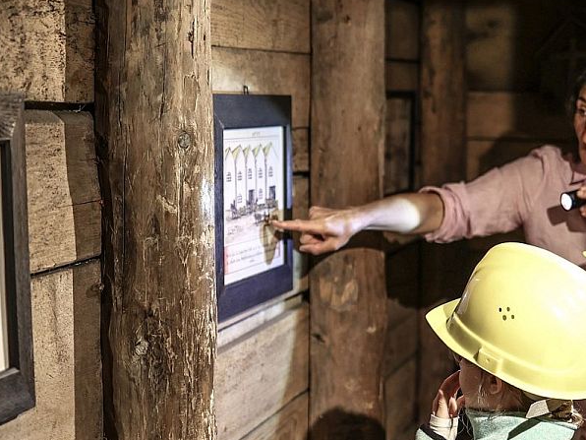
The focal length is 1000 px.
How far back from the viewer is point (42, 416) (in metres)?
1.89

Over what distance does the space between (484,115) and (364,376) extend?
1.38 m

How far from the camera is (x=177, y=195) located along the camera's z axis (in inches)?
78.7

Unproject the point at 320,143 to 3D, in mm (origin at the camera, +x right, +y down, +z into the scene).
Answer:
(83, -236, 3061)

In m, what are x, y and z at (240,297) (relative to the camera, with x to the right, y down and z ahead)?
(-0.14, 0.20, 2.63)

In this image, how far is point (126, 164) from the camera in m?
1.96

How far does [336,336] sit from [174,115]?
53.6 inches

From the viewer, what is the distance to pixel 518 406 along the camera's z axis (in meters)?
1.85

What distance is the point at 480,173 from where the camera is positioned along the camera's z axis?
13.6 feet

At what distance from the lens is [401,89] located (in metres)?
3.87

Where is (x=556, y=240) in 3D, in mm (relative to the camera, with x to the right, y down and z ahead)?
(834, 65, 3136)

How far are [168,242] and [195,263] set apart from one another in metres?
0.08

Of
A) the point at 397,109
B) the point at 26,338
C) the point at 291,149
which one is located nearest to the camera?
the point at 26,338

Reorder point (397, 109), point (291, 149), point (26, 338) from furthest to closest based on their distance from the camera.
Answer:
1. point (397, 109)
2. point (291, 149)
3. point (26, 338)

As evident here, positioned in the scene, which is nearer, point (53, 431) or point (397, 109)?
point (53, 431)

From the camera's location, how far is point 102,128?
6.44 ft

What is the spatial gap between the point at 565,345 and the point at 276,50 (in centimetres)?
135

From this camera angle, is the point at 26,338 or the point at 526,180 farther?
the point at 526,180

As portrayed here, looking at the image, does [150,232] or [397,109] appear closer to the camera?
[150,232]

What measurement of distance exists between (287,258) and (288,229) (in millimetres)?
104

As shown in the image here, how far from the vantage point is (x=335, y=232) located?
2.91 metres

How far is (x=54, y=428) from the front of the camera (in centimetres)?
193

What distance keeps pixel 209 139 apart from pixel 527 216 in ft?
4.77
